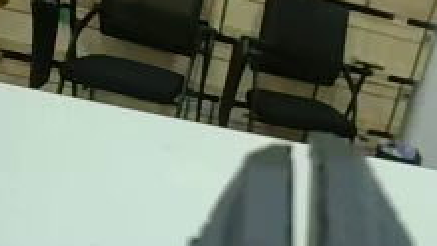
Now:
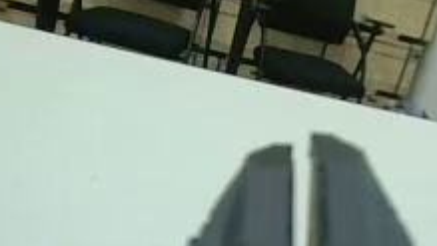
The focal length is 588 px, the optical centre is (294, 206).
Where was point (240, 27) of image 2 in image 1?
[232, 71]
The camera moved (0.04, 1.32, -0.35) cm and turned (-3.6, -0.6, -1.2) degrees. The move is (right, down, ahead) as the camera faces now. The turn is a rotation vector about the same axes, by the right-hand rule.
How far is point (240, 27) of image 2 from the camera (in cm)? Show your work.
In image 1: (232, 71)
Lens distortion: small
Corrected for the turn = (232, 71) rotated by (3.6, 0.6, 1.2) degrees = (241, 30)
Shift in y = 30 - 27 = 3 px, too small to triangulate
Estimated depth: about 234.8 cm
